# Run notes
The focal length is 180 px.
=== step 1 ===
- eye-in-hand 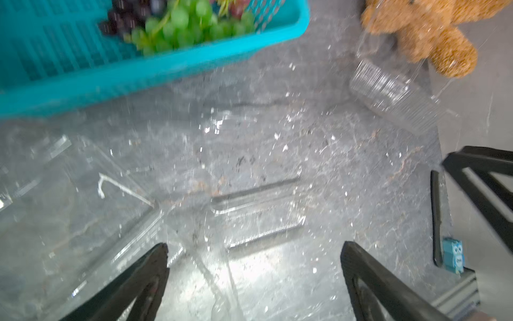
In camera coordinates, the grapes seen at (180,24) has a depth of 20.4 centimetres.
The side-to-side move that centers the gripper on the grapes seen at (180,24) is 8.6 centimetres to the left.
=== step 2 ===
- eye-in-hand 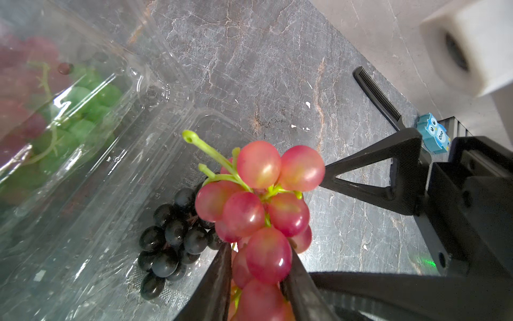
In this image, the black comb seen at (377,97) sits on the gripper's right.
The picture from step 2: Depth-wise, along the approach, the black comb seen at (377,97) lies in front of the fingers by 27.8 centimetres.
